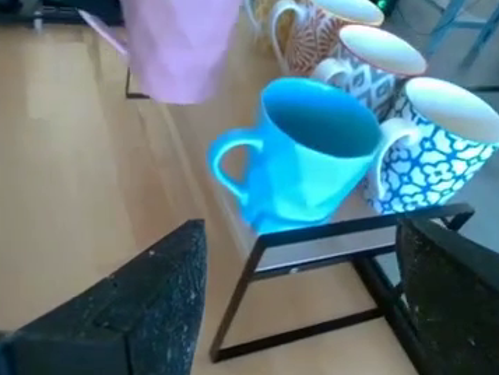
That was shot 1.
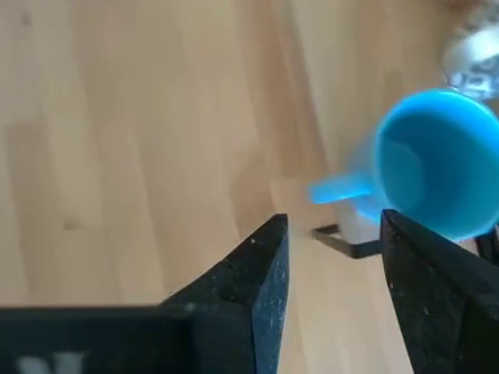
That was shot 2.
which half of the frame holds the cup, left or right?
right
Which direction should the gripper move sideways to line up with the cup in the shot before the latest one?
right
